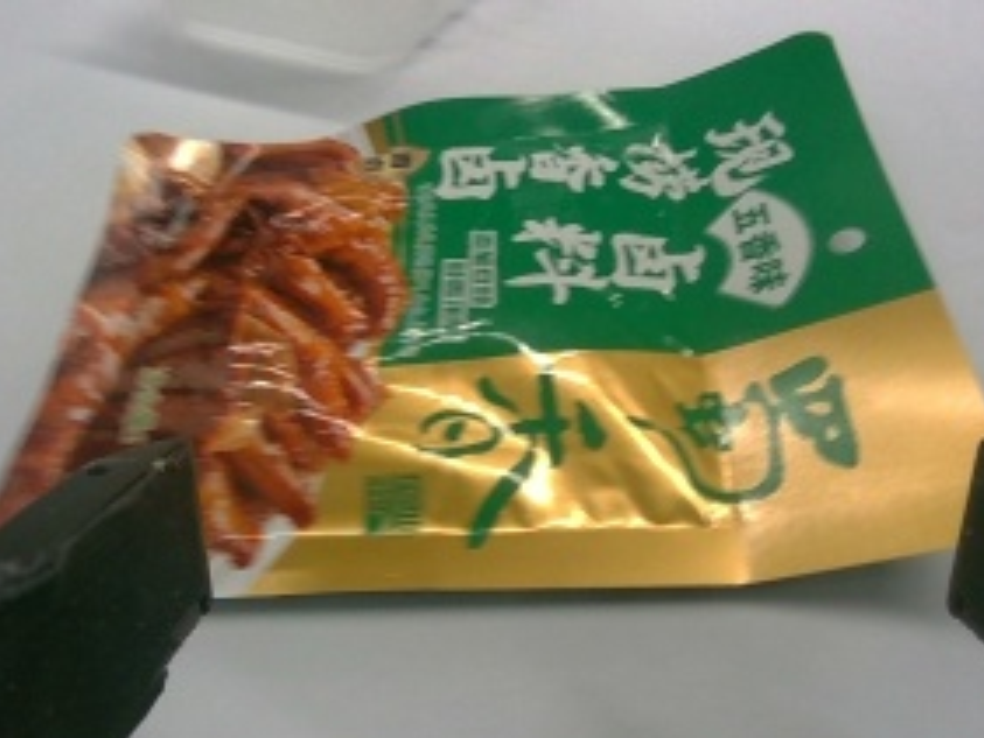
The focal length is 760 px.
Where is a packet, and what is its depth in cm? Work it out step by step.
Pixel: (534, 341)
Endpoints: (32, 421), (932, 285)
Size in pixels = √((932 − 32)² + (421 − 285)²) = 910 px
Physical size ≈ 22.4 cm
Depth = focal length × physical size ÷ size in pixels = 760 × 22.4 ÷ 910 = 18.7 cm
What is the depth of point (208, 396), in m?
0.190
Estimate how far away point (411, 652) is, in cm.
16.5
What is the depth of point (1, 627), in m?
0.057
